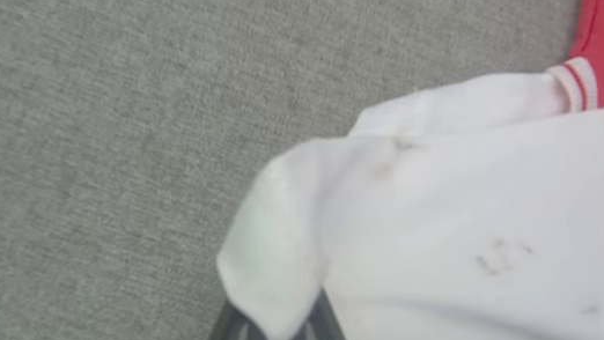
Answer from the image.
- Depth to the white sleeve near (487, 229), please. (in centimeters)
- 12.0 centimetres
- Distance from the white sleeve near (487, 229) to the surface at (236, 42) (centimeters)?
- 8.6 centimetres
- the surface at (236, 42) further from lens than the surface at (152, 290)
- Yes
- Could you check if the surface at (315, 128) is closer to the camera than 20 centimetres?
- Yes
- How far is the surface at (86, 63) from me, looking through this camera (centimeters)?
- 15.1 centimetres
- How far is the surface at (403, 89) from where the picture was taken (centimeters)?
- 16.9 centimetres
